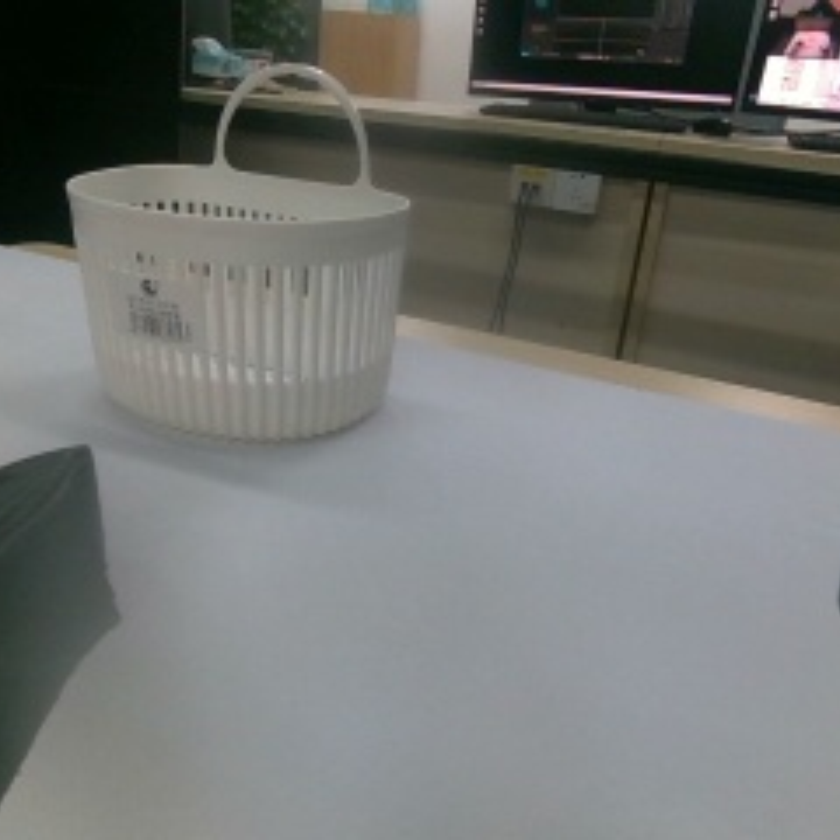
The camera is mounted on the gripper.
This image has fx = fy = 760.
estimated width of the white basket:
14.2 cm
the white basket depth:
29.9 cm
